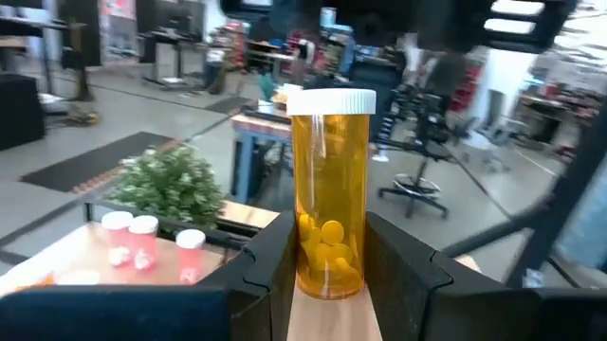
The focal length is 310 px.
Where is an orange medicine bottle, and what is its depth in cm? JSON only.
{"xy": [329, 112], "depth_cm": 8.5}
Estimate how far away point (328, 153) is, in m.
0.088
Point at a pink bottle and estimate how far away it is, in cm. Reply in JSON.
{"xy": [144, 224], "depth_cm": 34.5}
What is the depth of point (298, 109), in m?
0.088
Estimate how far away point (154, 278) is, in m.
0.347
